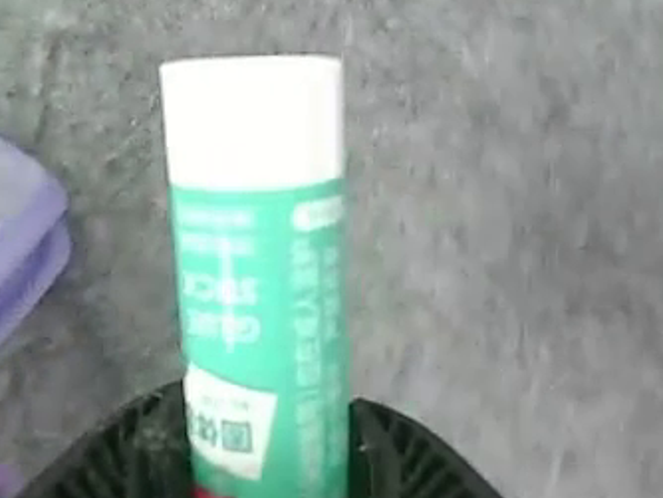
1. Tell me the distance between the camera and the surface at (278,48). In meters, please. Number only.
0.260
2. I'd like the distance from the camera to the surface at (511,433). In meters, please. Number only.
0.264
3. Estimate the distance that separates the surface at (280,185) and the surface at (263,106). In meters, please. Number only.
0.010
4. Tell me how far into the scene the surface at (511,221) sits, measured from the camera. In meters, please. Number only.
0.263
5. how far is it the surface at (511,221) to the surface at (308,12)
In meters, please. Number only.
0.085
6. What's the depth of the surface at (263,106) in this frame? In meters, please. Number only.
0.105
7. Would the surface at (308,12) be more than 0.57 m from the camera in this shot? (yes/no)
no
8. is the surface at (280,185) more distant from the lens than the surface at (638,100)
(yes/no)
no
